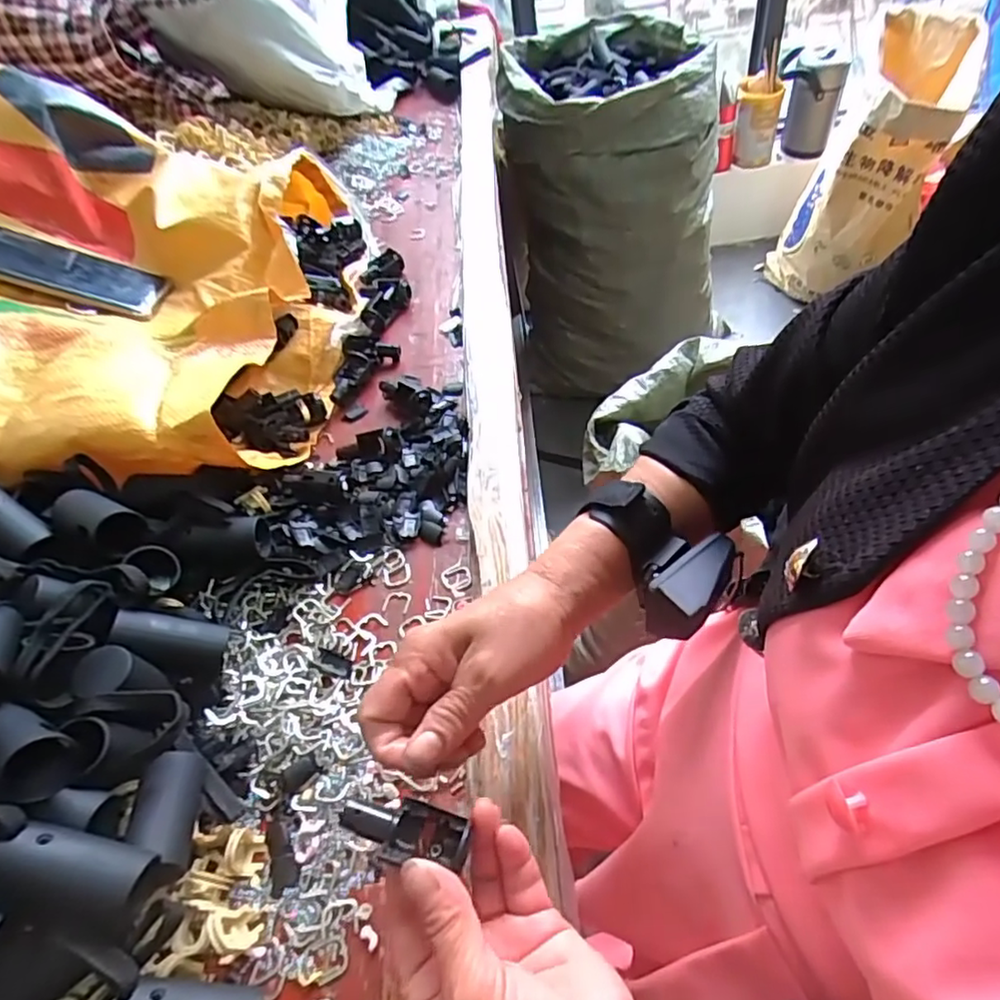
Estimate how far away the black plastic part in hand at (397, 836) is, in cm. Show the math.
Edge pixels: (338, 821), (470, 839)
Physical size ≈ 5.4 cm
Apparent size = √((470 - 338)² + (839 - 821)²) = 133 px
Focal length ≈ 620 px
Depth = focal length · physical size / apparent size = 620 · 5.4 / 133 = 25.2 cm
